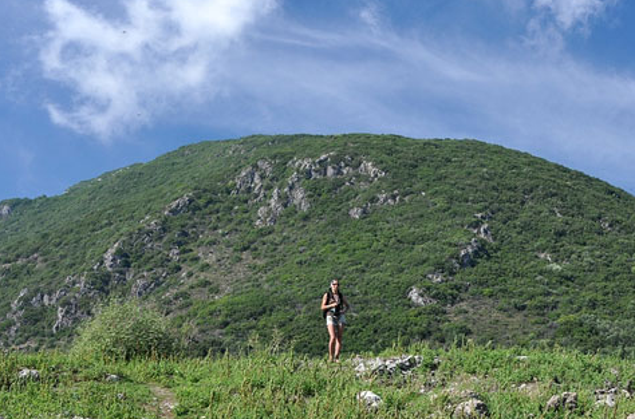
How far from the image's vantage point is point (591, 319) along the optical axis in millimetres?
54919

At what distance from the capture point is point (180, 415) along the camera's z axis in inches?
459

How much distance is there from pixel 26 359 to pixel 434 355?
404 inches

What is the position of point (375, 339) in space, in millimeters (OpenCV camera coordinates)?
(5543, 12387, 56535)

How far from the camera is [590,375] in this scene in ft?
46.3

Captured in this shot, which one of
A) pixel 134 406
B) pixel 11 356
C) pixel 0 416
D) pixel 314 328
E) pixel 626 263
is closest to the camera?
pixel 0 416

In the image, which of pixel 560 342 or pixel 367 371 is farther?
pixel 560 342

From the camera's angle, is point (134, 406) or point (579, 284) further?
point (579, 284)

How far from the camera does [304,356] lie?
16373 mm

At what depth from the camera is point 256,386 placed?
1327 centimetres

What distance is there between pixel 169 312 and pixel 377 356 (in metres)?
63.4

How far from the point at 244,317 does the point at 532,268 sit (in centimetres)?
3596

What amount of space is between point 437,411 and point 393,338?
4570 centimetres

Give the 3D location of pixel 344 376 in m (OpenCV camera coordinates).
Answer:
(0.65, 3.96, 14.07)

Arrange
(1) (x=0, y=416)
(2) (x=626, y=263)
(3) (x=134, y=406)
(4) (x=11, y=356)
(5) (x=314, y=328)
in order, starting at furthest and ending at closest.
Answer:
(2) (x=626, y=263)
(5) (x=314, y=328)
(4) (x=11, y=356)
(3) (x=134, y=406)
(1) (x=0, y=416)

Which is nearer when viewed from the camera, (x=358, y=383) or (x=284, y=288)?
(x=358, y=383)

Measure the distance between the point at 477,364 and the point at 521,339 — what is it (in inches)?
1553

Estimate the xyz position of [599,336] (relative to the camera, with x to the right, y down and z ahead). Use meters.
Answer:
(22.69, 10.26, 47.91)

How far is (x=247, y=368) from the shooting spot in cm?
1471

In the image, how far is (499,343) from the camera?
51.1m

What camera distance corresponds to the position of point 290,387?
1292cm

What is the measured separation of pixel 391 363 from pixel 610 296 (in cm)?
5715

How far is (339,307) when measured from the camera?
16.6 meters
